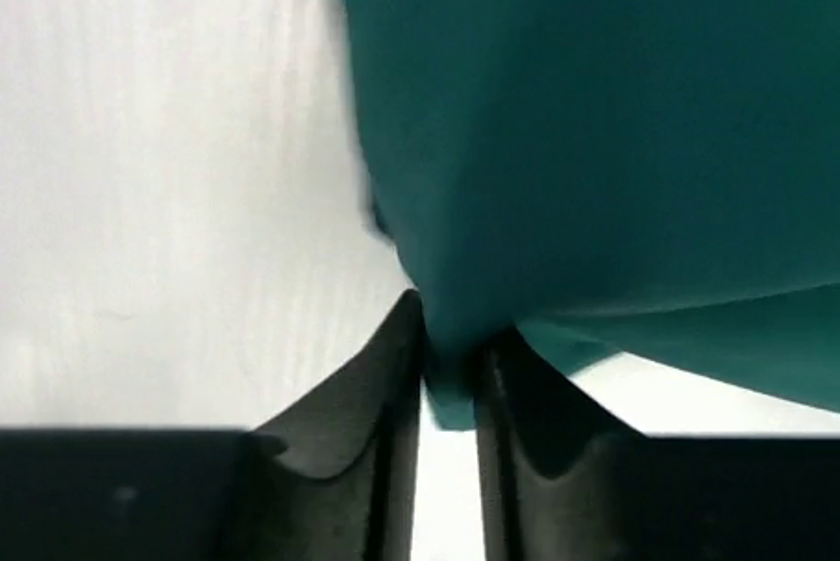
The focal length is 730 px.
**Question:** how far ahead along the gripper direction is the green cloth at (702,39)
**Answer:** Roughly 2.0cm.

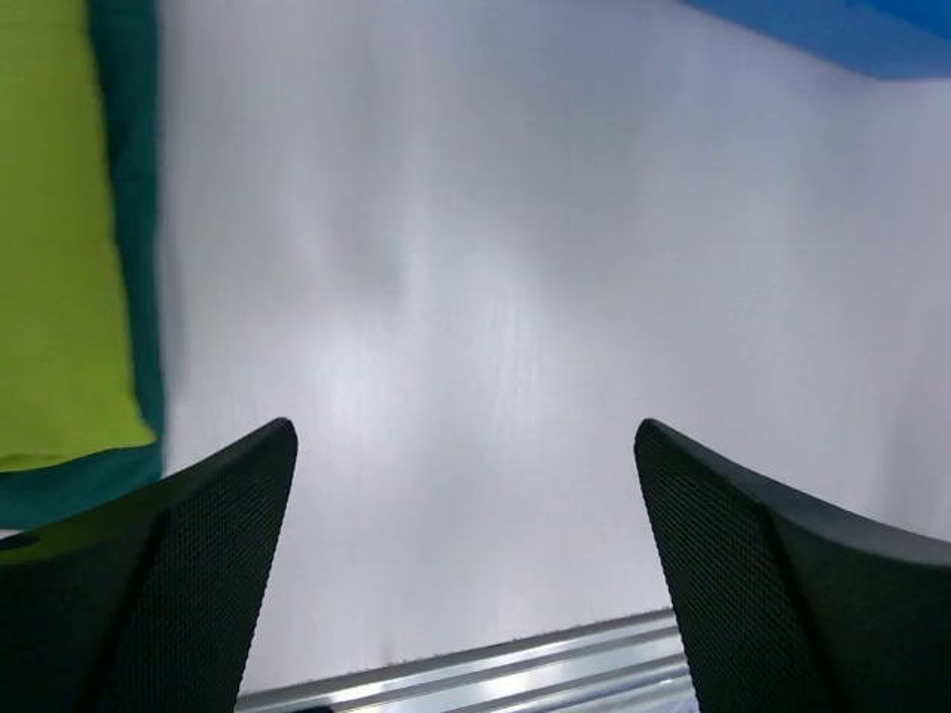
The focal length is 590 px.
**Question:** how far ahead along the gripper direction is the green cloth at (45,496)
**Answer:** Roughly 4.9cm.

